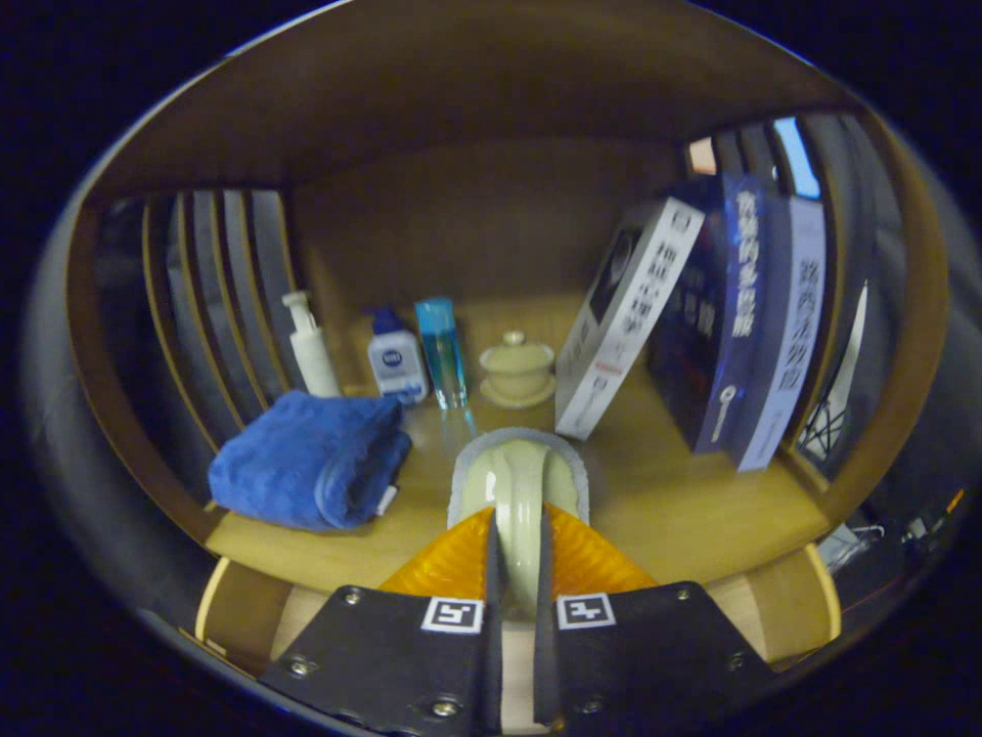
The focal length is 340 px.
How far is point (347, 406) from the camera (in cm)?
29.3
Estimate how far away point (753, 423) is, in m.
0.221
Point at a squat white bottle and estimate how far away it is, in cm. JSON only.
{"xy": [397, 357], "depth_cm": 37.4}
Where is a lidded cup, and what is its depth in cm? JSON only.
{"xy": [517, 371], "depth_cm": 34.1}
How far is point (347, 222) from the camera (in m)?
0.350
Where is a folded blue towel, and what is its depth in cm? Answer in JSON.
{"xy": [307, 461], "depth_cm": 21.1}
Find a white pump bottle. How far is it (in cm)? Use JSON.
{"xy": [309, 347], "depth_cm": 33.7}
